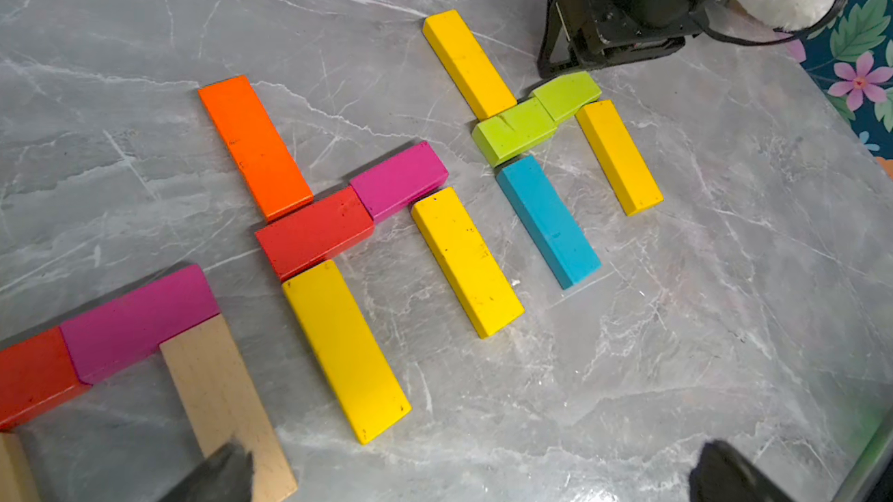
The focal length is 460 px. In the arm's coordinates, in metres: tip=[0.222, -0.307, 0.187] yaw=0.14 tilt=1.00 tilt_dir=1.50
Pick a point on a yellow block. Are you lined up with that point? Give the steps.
Yellow block: pixel (475, 277)
Where the gripper would land, going straight down: (379, 466)
Gap right in the picture: about 0.046 m
Gap up in the picture: about 0.097 m
Picture right, in the arm's axes = (cos(yaw), sin(yaw)) = (cos(0.14), sin(0.14)) = (0.990, 0.140)
Picture up, in the arm's axes = (-sin(yaw), cos(yaw)) = (-0.140, 0.990)
Move = gap right * picture right + gap up * picture up = 0.046 * (0.990, 0.140) + 0.097 * (-0.140, 0.990) = (0.032, 0.102) m
Goal = tip + move = (0.222, -0.307) + (0.032, 0.102) = (0.254, -0.205) m
Length of the move = sqrt(0.032^2 + 0.102^2) = 0.107 m
Lined up (within 0.02 m)? 0.107 >= 0.02, so no
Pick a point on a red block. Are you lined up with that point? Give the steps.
Red block: pixel (20, 382)
Where the gripper would land, going straight down: (379, 466)
Gap right in the picture: about -0.160 m
Gap up in the picture: about 0.030 m
Picture right, in the arm's axes = (cos(yaw), sin(yaw)) = (cos(0.14), sin(0.14)) = (0.990, 0.140)
Picture up, in the arm's axes = (-sin(yaw), cos(yaw)) = (-0.140, 0.990)
Move = gap right * picture right + gap up * picture up = -0.160 * (0.990, 0.140) + 0.030 * (-0.140, 0.990) = (-0.163, 0.007) m
Goal = tip + move = (0.222, -0.307) + (-0.163, 0.007) = (0.059, -0.300) m
Length of the move = sqrt((-0.163)^2 + 0.007^2) = 0.163 m
Lined up (within 0.02 m)? 0.163 >= 0.02, so no
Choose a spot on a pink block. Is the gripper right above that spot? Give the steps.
Pink block: pixel (116, 334)
Where the gripper would land, going straight down: (379, 466)
Gap right in the picture: about -0.131 m
Gap up in the picture: about 0.052 m
Picture right, in the arm's axes = (cos(yaw), sin(yaw)) = (cos(0.14), sin(0.14)) = (0.990, 0.140)
Picture up, in the arm's axes = (-sin(yaw), cos(yaw)) = (-0.140, 0.990)
Move = gap right * picture right + gap up * picture up = -0.131 * (0.990, 0.140) + 0.052 * (-0.140, 0.990) = (-0.137, 0.033) m
Goal = tip + move = (0.222, -0.307) + (-0.137, 0.033) = (0.085, -0.274) m
Length of the move = sqrt((-0.137)^2 + 0.033^2) = 0.141 m
Lined up (within 0.02 m)? 0.141 >= 0.02, so no
